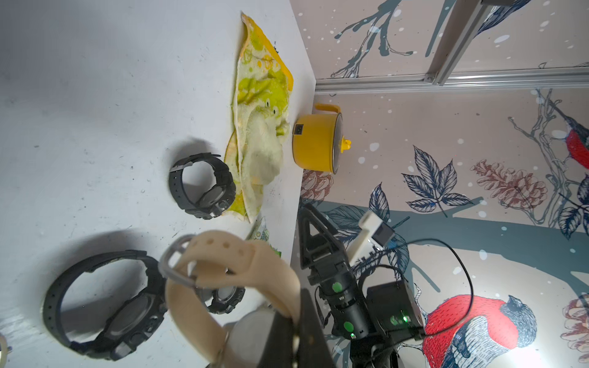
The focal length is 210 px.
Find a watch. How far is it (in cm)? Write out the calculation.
Position in the image: (215, 201)
Opposite edges: (173, 196), (232, 176)
Size in pixels = sqrt((232 - 173)**2 + (196 - 176)**2) = 62 px
Real size ~ 7.4 cm
Depth = focal length * real size / size in pixels = 210 * 7.4 / 62 = 25.1 cm
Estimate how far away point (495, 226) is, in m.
0.575
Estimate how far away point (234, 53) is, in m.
0.323
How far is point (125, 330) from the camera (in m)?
0.171
